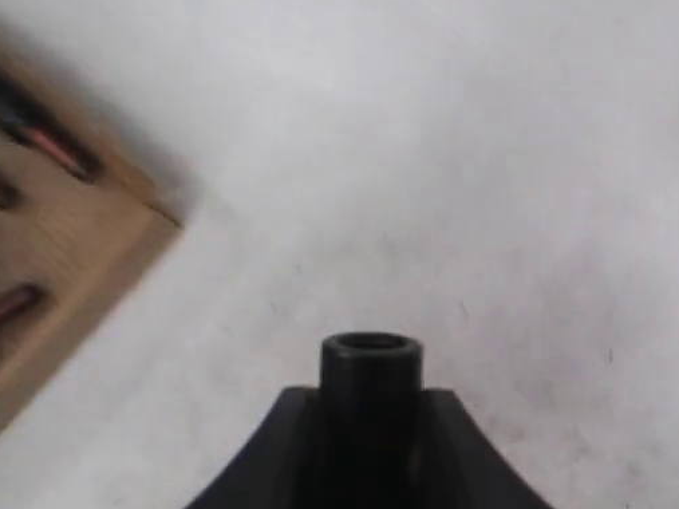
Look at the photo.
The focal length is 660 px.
What depth does the camera see the spot at pixel x=126, y=390 at, in centimetres? Roughly is fine.
Answer: About 29 centimetres
Could you estimate how far the spot at pixel x=287, y=58 is from the camera, in centimetres? Roughly is fine.
Answer: About 31 centimetres
Need depth of the spot at pixel x=579, y=150 from the camera. Give it in centimetres. Roughly is fine.
Answer: About 29 centimetres
Please tell me the depth of the spot at pixel x=492, y=458 as seen from the camera. Give it in centimetres. Roughly is fine.
Answer: About 9 centimetres
What is the depth value of the spot at pixel x=409, y=322, in centimetres? Roughly is fine.
Answer: About 29 centimetres
What's the depth to the spot at pixel x=110, y=86, in centimetres? Roughly is fine.
Answer: About 31 centimetres
